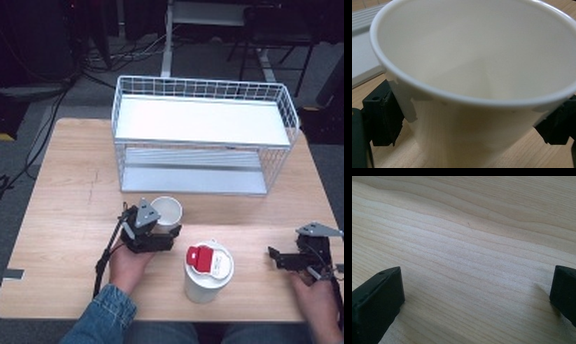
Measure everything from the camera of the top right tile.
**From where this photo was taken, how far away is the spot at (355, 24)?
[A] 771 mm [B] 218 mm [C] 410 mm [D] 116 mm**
[B]

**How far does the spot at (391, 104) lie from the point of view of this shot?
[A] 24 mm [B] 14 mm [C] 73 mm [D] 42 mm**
[C]

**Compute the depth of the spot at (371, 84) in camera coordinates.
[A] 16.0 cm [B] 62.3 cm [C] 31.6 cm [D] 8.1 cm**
[A]

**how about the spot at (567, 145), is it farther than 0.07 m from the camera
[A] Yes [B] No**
[A]

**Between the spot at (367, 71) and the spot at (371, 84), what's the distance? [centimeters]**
1.4 cm.

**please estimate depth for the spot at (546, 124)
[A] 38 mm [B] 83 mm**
[B]

